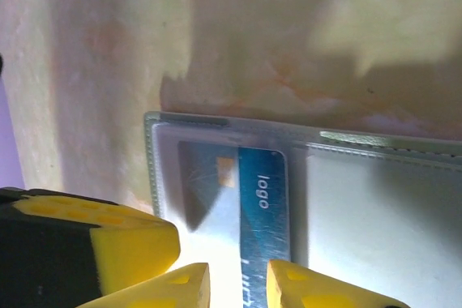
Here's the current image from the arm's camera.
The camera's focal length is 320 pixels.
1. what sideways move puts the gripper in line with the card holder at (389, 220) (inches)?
Right: 1.5in.
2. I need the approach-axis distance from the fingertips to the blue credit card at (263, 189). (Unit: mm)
25mm.
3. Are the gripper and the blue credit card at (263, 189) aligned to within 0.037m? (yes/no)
Yes.
